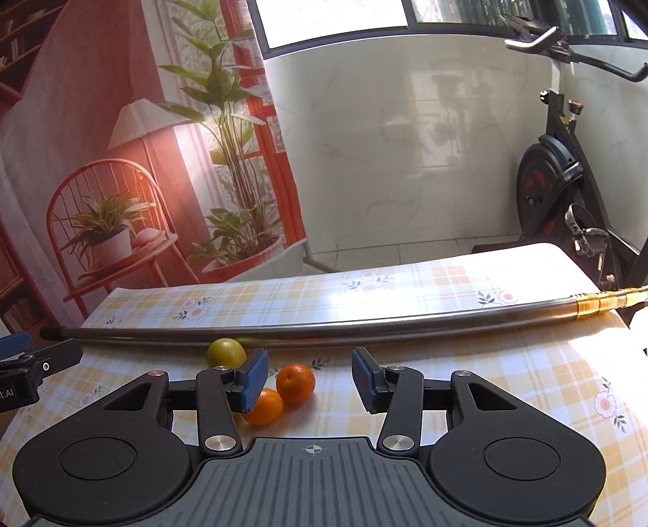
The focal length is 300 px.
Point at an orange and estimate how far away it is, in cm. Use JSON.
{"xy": [295, 379], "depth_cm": 27.3}
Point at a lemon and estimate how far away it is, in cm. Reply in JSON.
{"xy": [226, 352], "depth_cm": 31.2}
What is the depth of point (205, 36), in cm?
72.2
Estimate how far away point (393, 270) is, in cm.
44.4
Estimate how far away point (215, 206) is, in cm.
100.5
